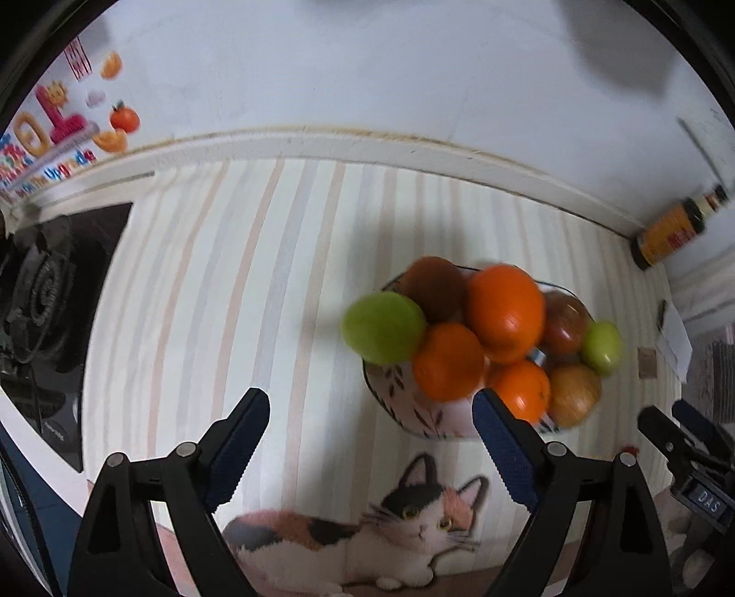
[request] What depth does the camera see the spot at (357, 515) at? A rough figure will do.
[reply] 22 cm
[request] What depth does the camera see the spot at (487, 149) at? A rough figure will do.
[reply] 29 cm
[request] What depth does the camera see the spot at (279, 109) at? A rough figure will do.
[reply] 26 cm
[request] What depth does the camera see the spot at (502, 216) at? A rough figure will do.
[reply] 32 cm
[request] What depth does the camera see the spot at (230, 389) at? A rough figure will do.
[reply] 24 cm
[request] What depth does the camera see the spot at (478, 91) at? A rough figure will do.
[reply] 21 cm
